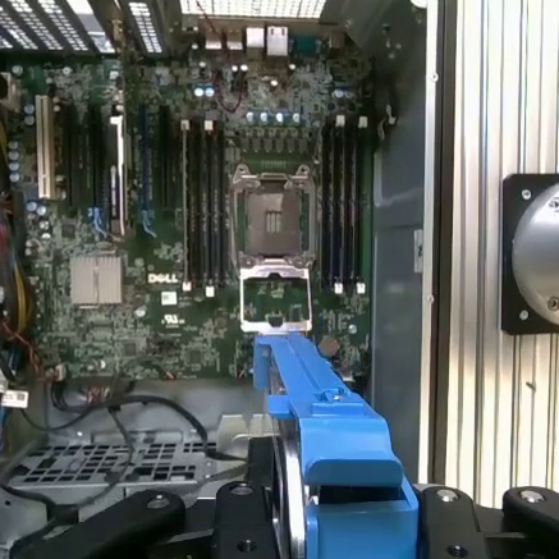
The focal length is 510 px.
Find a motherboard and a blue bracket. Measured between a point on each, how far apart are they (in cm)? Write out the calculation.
Motherboard: at (193, 188), depth ≈ 45.5 cm
Blue bracket: at (361, 543), depth ≈ 10.4 cm
Gap in the image plane ≈ 17.6 cm
Depth gap = 45.5 - 10.4 = 35.1 cm
Straight-line distance = sqrt(gap in the image plane^2 + depth gap^2) = sqrt(17.6^2 + 35.1^2) = 39.3 cm
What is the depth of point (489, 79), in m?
0.499
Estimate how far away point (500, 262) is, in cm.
51.6
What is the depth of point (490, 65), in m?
0.497
